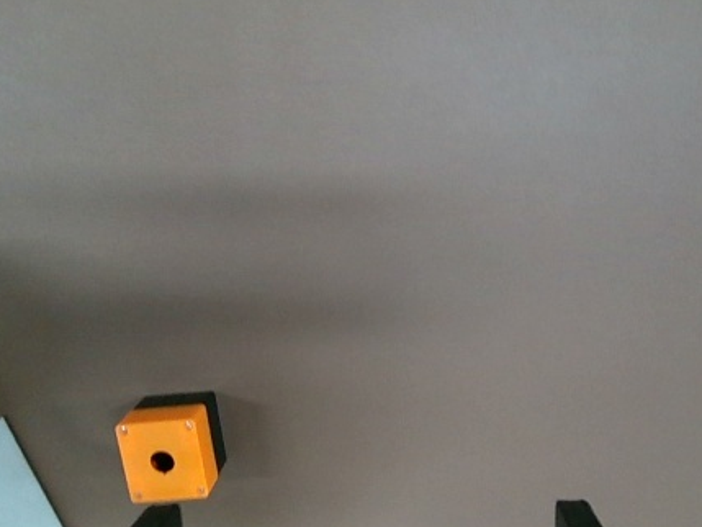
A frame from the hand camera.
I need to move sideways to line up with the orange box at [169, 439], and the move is 20 centimeters to the left.
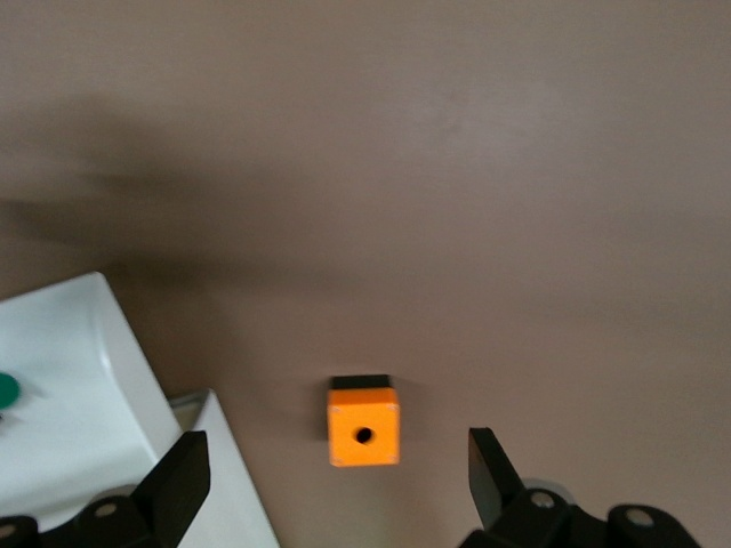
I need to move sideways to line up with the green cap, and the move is 32 centimeters to the left.
